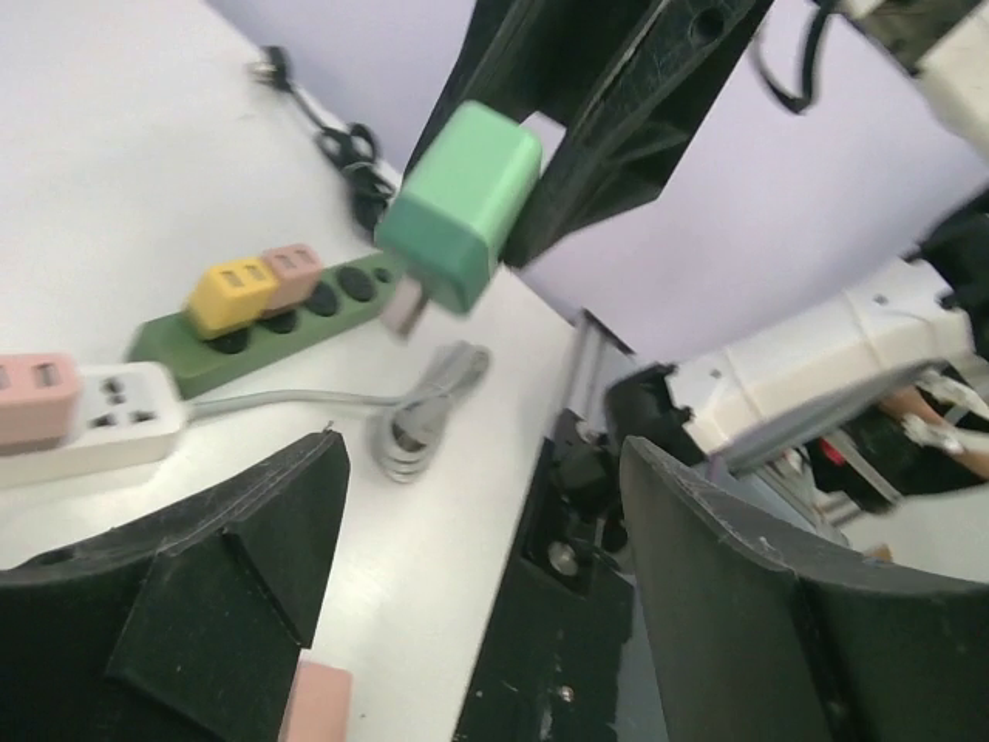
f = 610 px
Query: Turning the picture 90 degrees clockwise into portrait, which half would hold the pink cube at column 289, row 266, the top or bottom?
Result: top
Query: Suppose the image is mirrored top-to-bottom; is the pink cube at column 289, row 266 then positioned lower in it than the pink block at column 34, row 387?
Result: yes
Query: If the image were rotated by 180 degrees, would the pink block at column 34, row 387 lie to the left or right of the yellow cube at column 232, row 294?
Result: right
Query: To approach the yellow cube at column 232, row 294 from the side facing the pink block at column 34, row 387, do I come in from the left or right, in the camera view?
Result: left
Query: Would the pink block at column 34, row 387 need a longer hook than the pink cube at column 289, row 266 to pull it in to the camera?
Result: no
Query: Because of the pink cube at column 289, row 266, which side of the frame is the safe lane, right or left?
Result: right
